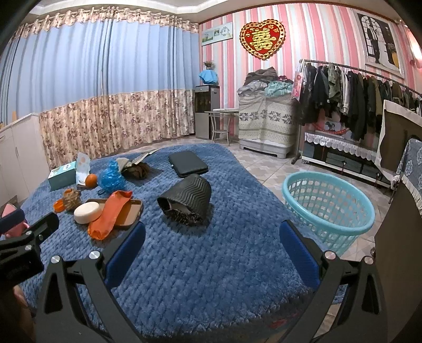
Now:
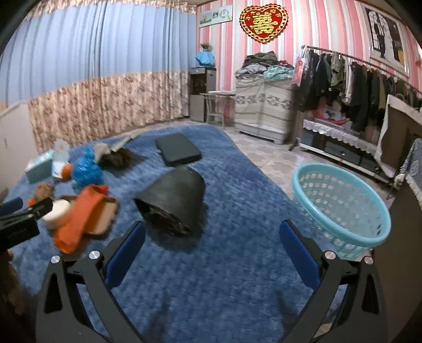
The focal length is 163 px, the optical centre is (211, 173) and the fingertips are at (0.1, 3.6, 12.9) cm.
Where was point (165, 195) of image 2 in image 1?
[182, 194]
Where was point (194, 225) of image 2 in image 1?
[204, 216]
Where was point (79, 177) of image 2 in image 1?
[106, 184]
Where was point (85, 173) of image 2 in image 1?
[111, 180]
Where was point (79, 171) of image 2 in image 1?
[107, 179]
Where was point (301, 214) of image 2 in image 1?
[286, 210]
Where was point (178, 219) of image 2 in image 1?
[193, 210]
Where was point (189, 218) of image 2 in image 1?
[201, 211]
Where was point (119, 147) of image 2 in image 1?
[139, 161]
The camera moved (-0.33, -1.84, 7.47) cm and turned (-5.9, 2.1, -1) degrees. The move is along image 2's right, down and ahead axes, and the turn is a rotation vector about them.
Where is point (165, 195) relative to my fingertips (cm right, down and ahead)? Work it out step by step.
In image 1: (182, 194)
Lens distortion: small
With the camera's turn undone = (182, 194) rotated by (5.9, -2.1, 1) degrees = (176, 177)
Shift in y = 177 − 195 = -18 px
Pixels from centre = 177 − 173 = 4 px
Depth = (focal length × move down − pixels from centre × move ahead) / shift = (163 × (-1.84) − 4 × 7.47) / (-18) = (-299.92 − 29.88) / (-18) = -329.8 / (-18) = 18.3 cm
Right of the camera ≈ -5.4 cm
Down from the camera ≈ 2.6 cm
From the fingertips = (right, down, depth) − fingertips = (-5.4, 2.6, 18.3) − (0.1, 3.6, 12.9) = (-5.5, -1.0, 5.4) cm
Would closing now pinch that exact spot? no
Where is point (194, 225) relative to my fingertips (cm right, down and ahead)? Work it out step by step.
In image 1: (204, 216)
Lens distortion: small
With the camera's turn undone = (204, 216) rotated by (5.9, -2.1, 1) degrees = (198, 198)
Shift in y = 198 − 225 = -27 px
Pixels from centre = 198 − 173 = 25 px
Depth = (focal length × move down − pixels from centre × move ahead) / shift = (163 × (-1.84) − 25 × 7.47) / (-27) = (-299.92 − 186.75) / (-27) = -486.67 / (-27) = 18.0 cm
Right of the camera ≈ -2.0 cm
Down from the camera ≈ 6.0 cm
From the fingertips = (right, down, depth) − fingertips = (-2.0, 6.0, 18.0) − (0.1, 3.6, 12.9) = (-2.1, 2.4, 5.1) cm
Would closing now pinch that exact spot? no
